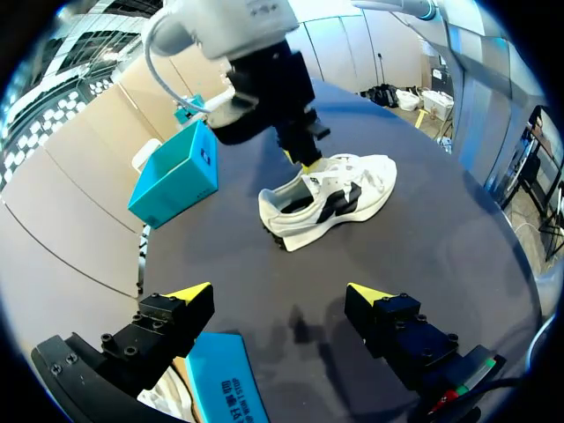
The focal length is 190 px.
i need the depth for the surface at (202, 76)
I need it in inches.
Roughly 66.5 in from the viewpoint.

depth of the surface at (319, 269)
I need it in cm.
Maybe 31.2 cm.

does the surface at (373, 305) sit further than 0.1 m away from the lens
nope

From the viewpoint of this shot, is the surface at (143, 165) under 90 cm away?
nope

